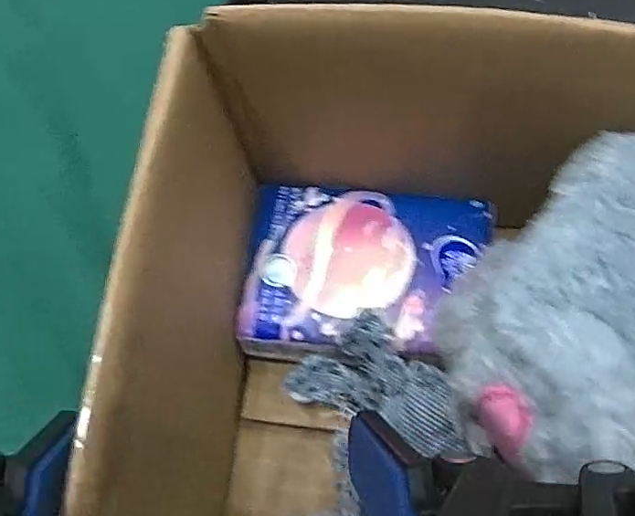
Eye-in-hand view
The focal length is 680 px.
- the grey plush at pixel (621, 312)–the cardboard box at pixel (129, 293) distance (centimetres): 9.3
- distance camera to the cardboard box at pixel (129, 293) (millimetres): 124
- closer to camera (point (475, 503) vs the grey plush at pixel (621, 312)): point (475, 503)
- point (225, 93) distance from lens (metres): 0.168
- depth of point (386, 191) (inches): 7.9
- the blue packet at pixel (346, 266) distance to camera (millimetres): 189
